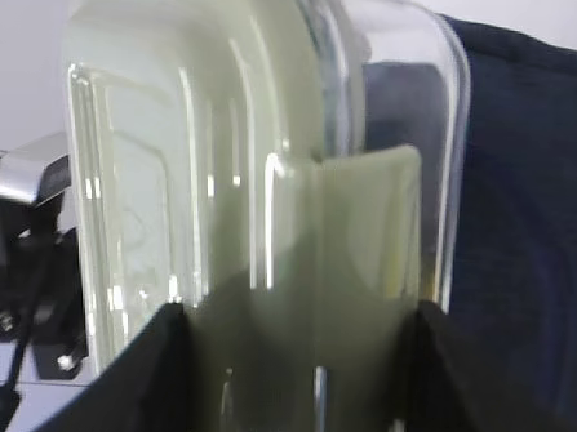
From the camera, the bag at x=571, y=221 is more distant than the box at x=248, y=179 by 0.169 m.
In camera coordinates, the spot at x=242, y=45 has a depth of 0.088 m.
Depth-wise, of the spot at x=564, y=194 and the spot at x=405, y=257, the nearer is the spot at x=405, y=257.
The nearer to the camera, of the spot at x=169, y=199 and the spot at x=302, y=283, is the spot at x=302, y=283.
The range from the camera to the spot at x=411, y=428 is 0.107 m.
